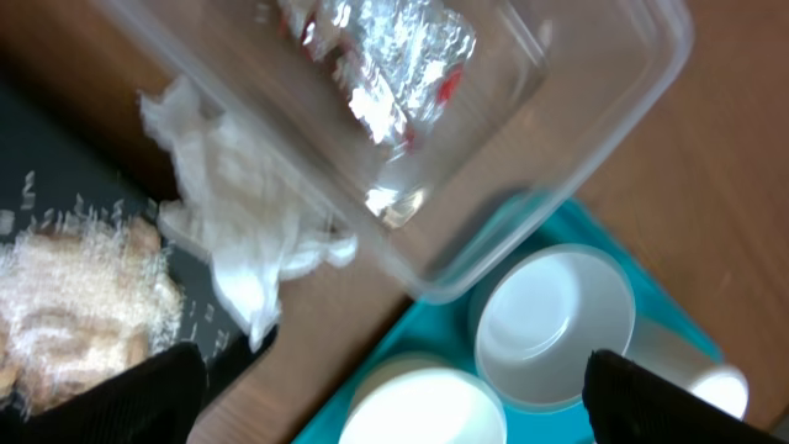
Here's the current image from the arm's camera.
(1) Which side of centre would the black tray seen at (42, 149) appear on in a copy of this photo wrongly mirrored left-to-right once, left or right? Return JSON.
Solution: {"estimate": "right"}
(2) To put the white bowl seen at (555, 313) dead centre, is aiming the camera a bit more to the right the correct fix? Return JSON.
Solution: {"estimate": "yes"}
